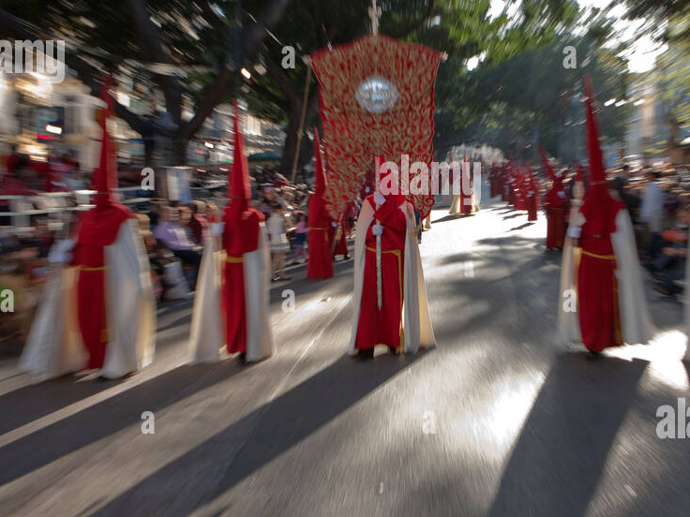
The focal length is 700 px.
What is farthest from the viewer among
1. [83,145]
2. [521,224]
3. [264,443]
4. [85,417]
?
[521,224]

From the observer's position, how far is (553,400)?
517 cm

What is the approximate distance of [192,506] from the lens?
3842 millimetres

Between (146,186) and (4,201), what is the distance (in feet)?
7.93

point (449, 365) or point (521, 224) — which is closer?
point (449, 365)

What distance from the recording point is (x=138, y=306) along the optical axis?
266 inches

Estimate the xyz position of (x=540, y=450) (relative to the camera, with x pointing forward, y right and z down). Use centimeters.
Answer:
(424, 120, 117)

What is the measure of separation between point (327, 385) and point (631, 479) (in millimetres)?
2800

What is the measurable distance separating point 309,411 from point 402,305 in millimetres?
1964

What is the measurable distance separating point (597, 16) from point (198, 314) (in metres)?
12.9

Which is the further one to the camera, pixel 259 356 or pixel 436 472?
pixel 259 356

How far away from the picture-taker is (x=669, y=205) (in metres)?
12.5

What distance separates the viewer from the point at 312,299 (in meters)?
10.5

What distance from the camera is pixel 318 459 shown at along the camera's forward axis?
14.3ft

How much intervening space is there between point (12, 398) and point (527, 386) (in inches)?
166

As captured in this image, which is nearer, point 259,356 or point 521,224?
point 259,356

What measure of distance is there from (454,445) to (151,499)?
1766mm

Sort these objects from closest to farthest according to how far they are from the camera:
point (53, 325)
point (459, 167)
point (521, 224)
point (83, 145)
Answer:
point (53, 325), point (83, 145), point (521, 224), point (459, 167)

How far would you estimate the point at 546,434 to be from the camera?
4.49 m

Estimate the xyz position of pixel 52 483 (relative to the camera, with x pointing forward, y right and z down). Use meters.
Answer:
(4.33, -1.65, 1.29)

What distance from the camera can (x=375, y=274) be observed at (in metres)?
6.89

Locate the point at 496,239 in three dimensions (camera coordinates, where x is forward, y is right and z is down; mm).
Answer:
(17958, 3971, -500)

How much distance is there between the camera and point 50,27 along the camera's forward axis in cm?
1494
